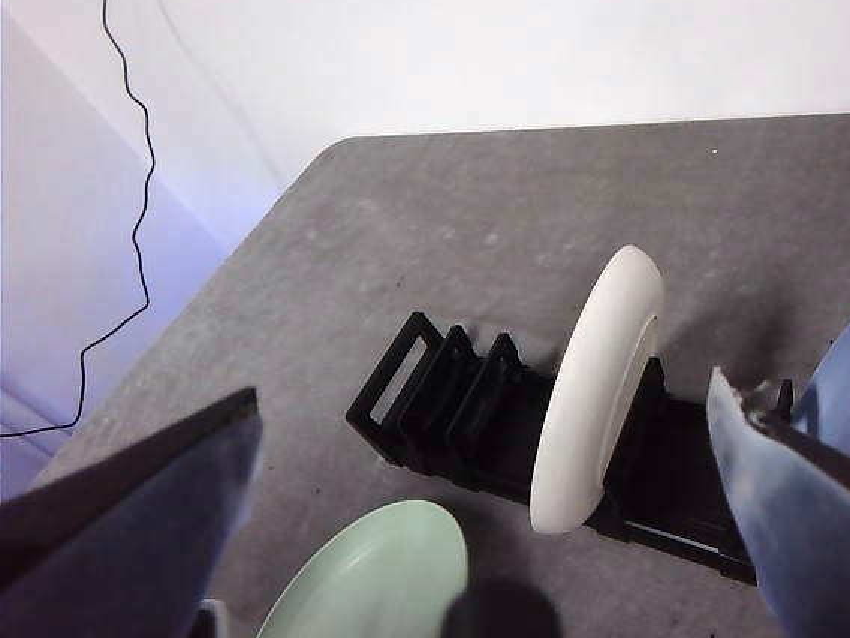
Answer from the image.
the green plate seen at (374, 578) left or right of hand: left
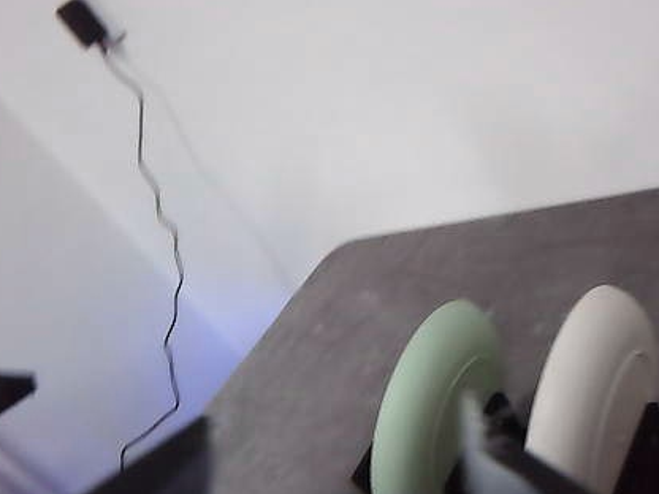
the green plate seen at (434, 418) left or right of hand: right
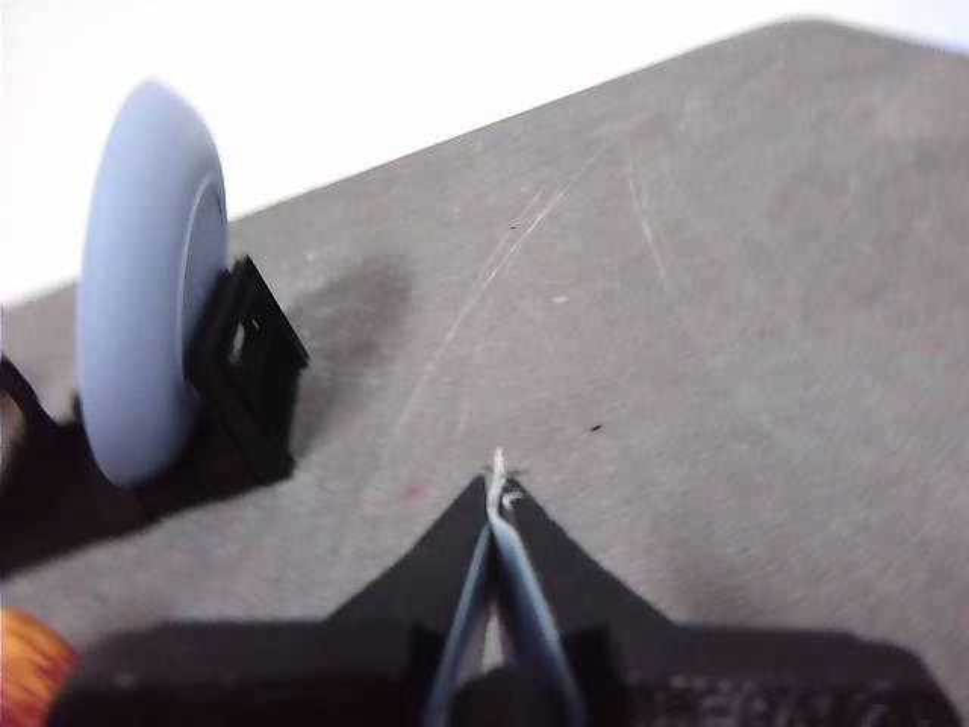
the apple seen at (28, 661) left or right of hand: left
